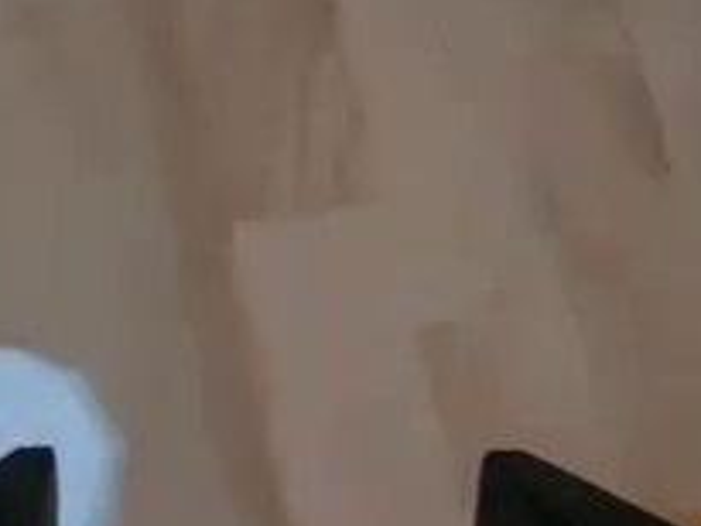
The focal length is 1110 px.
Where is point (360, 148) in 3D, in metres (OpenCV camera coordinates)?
(0.002, -0.031, 0.308)

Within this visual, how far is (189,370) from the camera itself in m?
0.27

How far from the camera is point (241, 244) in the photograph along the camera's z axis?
28.8 centimetres

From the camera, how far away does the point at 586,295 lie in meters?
0.32

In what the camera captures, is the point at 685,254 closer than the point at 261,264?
No

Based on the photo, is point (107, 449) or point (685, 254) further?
point (685, 254)

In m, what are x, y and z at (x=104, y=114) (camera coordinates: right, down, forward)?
(-0.064, -0.039, 0.283)

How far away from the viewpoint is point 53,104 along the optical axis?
10.97 inches

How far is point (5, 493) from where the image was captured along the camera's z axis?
8.8 centimetres

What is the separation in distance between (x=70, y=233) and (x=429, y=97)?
0.11m

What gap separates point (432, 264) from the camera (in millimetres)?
307

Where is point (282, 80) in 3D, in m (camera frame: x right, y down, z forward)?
(-0.020, -0.049, 0.305)

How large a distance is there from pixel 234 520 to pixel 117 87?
0.379 feet

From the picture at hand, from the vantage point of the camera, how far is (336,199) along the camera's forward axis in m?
0.30

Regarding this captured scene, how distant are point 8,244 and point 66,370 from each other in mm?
35

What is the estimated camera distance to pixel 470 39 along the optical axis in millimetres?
330

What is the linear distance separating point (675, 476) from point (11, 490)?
26.1cm

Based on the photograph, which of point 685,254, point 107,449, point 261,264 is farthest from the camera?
point 685,254

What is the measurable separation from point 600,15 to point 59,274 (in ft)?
0.60

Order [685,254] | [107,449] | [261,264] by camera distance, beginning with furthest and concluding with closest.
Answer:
1. [685,254]
2. [261,264]
3. [107,449]

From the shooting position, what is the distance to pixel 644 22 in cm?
35.5

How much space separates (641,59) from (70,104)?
0.569 feet
